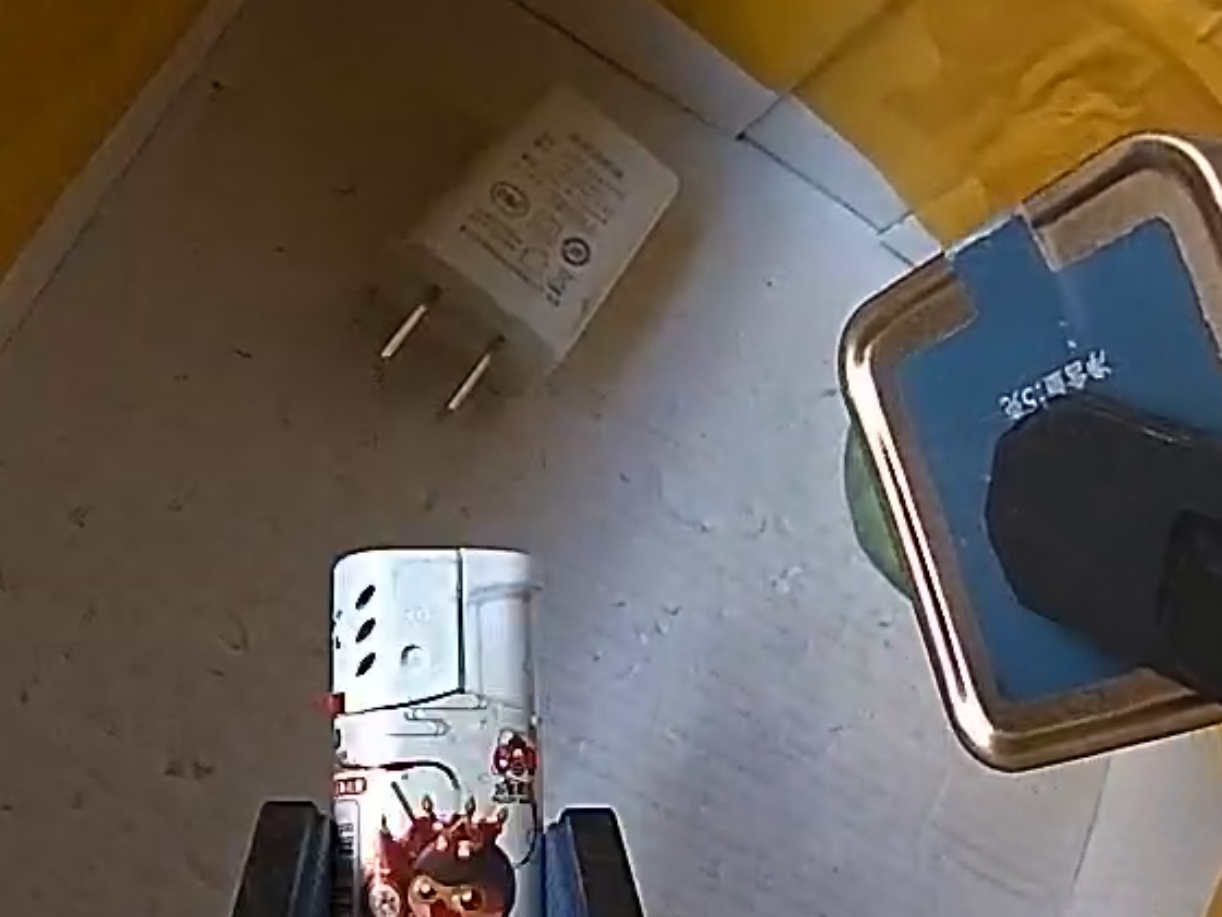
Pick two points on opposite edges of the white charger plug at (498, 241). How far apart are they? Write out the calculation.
Physical span ≈ 3.1 cm
Opposite edges: (441, 197), (595, 318)
Span in pixels = √((595 − 441)² + (318 − 197)²) = 196 px
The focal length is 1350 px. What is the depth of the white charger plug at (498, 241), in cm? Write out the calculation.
Distance from the camera = focal length × physical span / span in pixels = 1350 × 3.1 / 196 = 21.4 cm
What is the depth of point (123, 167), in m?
0.21
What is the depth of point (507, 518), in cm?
21.9
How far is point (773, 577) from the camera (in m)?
0.23
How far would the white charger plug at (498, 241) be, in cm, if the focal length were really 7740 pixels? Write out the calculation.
Distance from the camera = focal length × physical span / span in pixels = 7740 × 3.1 / 196 = 122.4 cm
